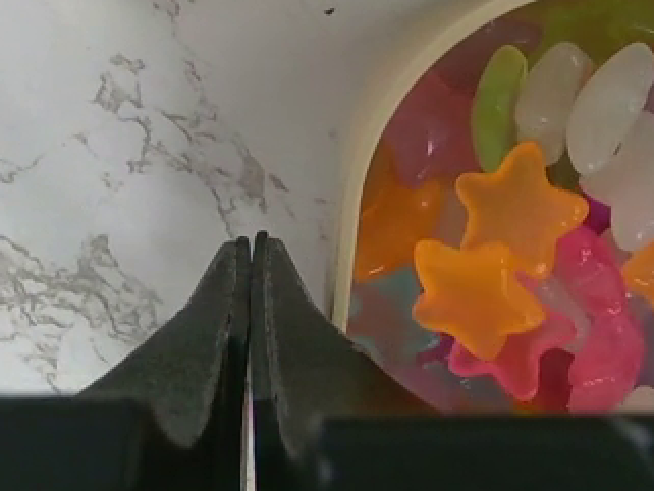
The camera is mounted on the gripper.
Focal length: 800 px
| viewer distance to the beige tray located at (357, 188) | 5.6 in. |
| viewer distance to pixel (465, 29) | 5.2 in. |
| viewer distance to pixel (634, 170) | 5.4 in. |
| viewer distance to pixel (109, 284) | 6.6 in. |
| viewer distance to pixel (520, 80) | 5.4 in. |
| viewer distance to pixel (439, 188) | 5.6 in. |
